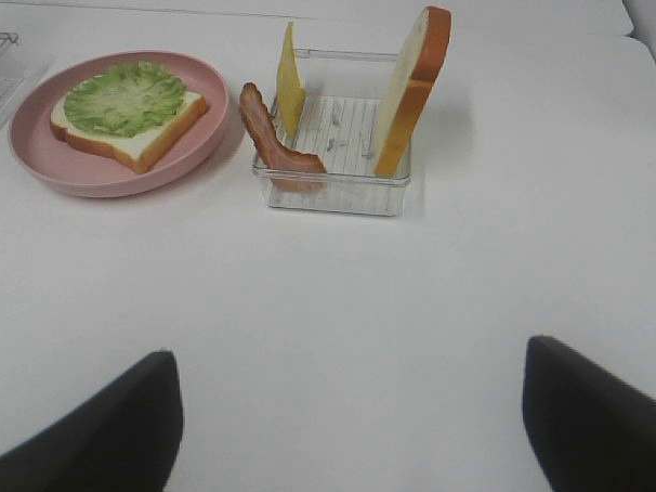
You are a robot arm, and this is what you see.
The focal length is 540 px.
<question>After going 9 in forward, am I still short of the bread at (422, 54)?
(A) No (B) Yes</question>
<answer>(B) Yes</answer>
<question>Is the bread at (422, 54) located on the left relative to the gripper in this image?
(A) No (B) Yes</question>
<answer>(A) No</answer>
